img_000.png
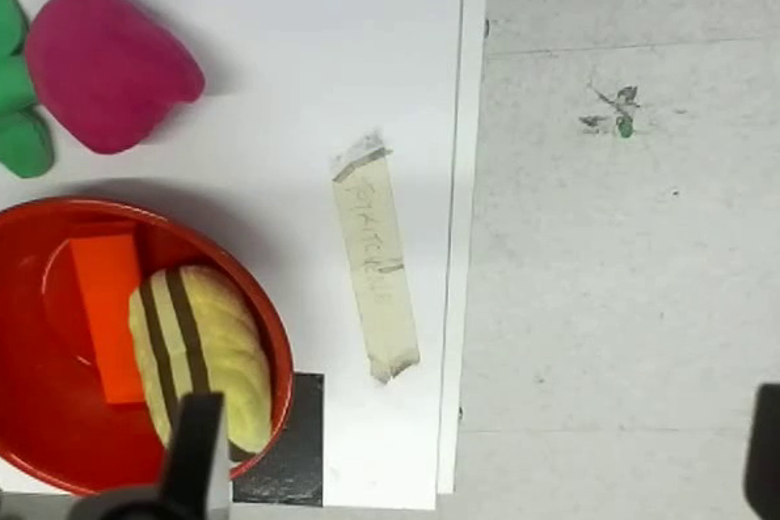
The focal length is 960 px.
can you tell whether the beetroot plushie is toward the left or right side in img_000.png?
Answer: left
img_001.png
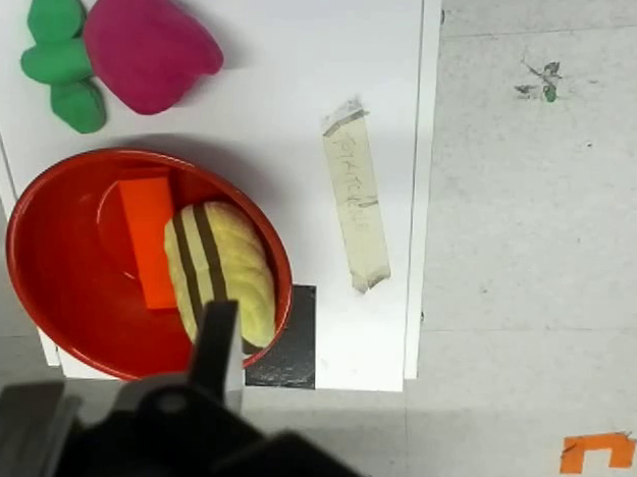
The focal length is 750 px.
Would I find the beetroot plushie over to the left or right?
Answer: left
